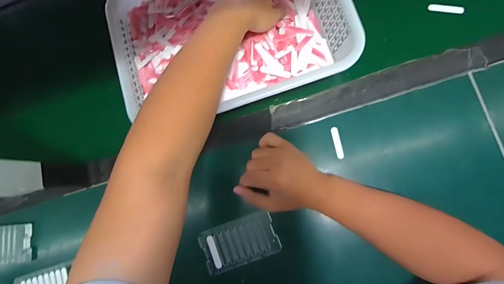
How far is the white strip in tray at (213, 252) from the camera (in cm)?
40.5
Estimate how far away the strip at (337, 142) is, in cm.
40.8
